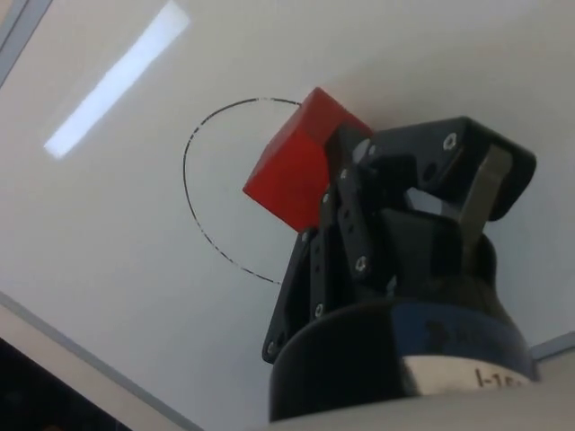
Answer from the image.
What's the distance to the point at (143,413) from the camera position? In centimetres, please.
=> 56.3 centimetres.
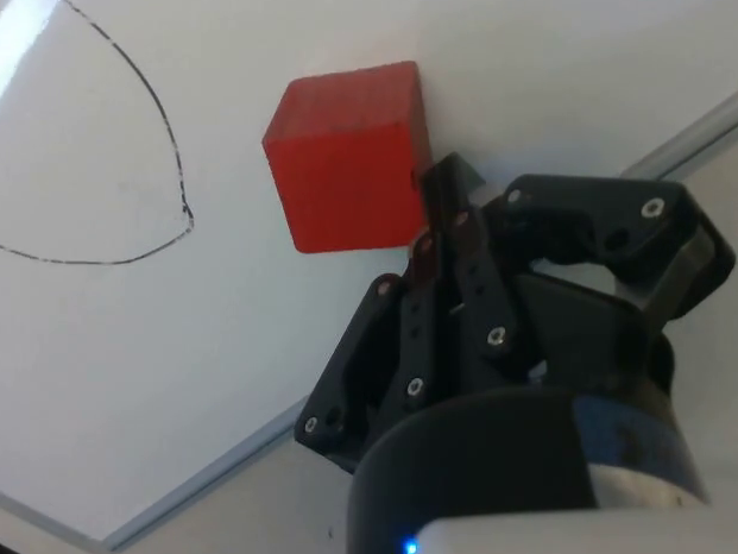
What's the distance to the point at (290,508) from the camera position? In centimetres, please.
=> 46.9 centimetres.
